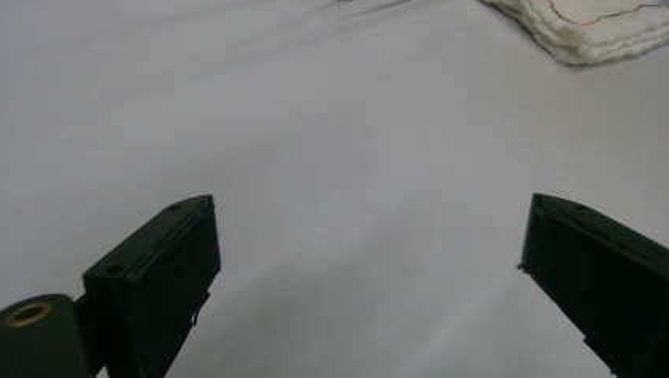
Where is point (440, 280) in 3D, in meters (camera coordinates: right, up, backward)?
(0.043, -0.037, -0.138)

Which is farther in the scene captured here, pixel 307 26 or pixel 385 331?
pixel 307 26

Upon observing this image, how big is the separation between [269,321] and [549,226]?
9.1 centimetres

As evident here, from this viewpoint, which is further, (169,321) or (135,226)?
(135,226)

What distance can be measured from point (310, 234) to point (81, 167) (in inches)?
4.12

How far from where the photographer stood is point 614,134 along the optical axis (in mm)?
210

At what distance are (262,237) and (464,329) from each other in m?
0.085

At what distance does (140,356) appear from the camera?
61 mm

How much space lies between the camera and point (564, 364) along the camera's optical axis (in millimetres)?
124

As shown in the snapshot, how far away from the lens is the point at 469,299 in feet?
0.441

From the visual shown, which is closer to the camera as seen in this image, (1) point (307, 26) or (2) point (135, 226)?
(2) point (135, 226)

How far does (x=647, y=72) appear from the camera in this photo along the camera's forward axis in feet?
0.858

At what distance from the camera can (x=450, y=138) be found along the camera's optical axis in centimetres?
18.8

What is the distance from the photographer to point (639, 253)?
62mm

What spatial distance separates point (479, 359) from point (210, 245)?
101mm

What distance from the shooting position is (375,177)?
16.6 centimetres

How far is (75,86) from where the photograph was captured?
6.97 inches

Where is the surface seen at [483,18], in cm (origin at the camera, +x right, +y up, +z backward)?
(12.4, 14.2, -28.3)

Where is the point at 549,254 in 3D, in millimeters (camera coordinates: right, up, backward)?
(50, -16, -81)

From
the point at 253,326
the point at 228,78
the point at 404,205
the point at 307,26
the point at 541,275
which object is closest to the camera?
the point at 541,275

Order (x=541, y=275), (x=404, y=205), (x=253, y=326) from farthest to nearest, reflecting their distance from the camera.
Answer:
(x=404, y=205) > (x=253, y=326) > (x=541, y=275)

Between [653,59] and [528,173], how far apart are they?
0.205 meters

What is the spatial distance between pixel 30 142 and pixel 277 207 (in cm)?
11.6
